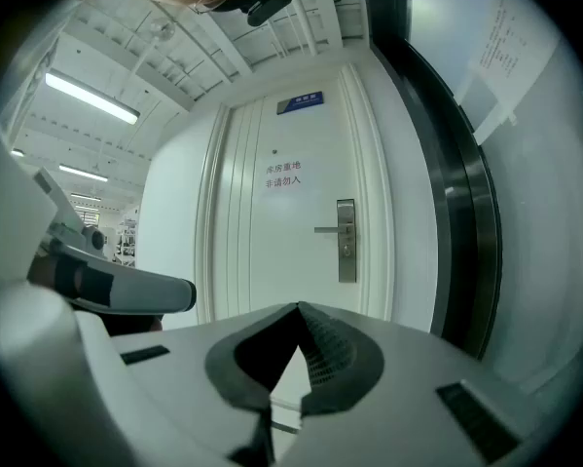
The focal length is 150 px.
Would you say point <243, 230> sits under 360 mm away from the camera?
no
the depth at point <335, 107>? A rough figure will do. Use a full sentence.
As far as I can tell, point <335, 107> is 617 mm from the camera.
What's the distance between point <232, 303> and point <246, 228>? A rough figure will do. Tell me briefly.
As the crow flies, point <232, 303> to point <246, 228> is 423 mm.
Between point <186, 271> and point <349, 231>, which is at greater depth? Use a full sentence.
Depth comparison of point <186, 271> and point <349, 231>: the farther is point <186, 271>.
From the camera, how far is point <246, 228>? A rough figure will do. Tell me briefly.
The z-distance from the camera to point <246, 228> is 743 mm.
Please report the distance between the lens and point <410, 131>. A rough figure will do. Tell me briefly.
Point <410, 131> appears at a camera distance of 448 mm.
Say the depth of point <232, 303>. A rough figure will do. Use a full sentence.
Seen from the camera, point <232, 303> lies at a depth of 742 mm.
